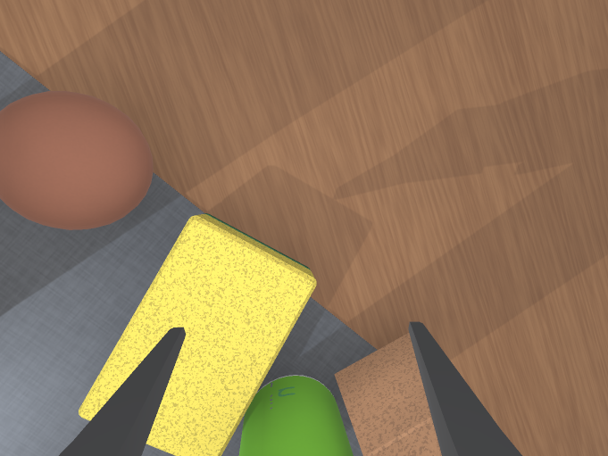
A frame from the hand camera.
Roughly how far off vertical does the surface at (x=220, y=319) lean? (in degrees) 90 degrees
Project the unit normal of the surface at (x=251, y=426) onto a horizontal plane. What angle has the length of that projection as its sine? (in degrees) 90 degrees
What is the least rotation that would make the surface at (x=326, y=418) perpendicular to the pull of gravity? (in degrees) 90 degrees
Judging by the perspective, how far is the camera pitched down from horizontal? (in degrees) 83 degrees
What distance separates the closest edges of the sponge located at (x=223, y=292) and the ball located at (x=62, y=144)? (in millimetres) 22 mm
